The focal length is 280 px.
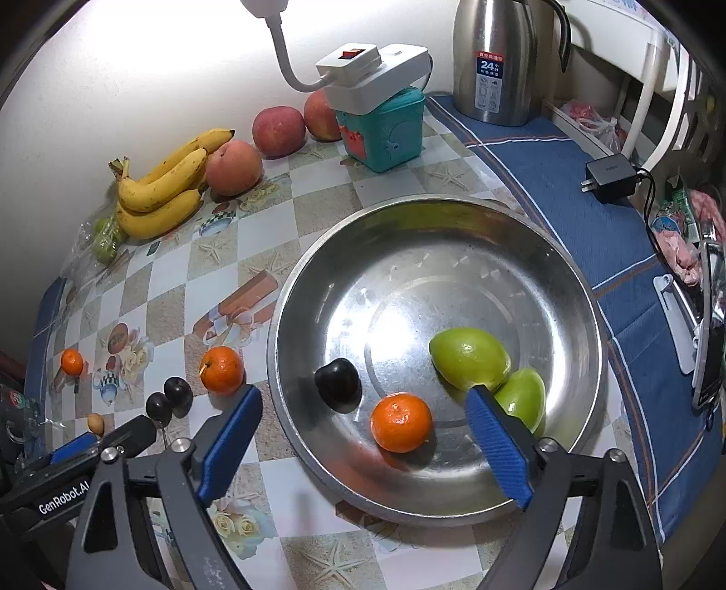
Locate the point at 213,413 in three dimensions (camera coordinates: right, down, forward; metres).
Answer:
(-0.121, 0.083, 0.194)

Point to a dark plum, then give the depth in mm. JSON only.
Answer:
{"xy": [338, 384], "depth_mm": 172}

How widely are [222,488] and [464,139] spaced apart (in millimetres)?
395

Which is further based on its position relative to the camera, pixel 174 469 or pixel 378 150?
pixel 378 150

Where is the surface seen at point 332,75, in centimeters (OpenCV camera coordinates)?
(-2.3, -19.0, 16.3)

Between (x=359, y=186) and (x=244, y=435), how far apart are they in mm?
258

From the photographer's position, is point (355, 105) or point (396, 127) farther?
point (396, 127)

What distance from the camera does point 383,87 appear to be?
18.4 cm

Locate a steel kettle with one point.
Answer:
(494, 59)

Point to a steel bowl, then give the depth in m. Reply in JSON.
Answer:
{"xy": [344, 253], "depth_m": 0.213}

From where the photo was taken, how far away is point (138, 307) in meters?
0.256

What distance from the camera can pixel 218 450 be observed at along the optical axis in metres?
0.067

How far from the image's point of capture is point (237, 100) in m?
0.293

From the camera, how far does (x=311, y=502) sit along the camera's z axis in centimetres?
15.7

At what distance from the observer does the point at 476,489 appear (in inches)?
5.30

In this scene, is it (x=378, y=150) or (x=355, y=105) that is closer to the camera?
(x=355, y=105)

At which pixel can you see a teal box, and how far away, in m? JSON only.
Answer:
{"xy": [386, 129], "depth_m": 0.226}

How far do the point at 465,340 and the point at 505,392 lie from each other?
40mm

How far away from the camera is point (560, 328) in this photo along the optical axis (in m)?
0.172

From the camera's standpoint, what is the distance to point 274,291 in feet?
0.757

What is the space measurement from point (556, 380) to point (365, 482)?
0.148m

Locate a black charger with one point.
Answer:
(608, 174)
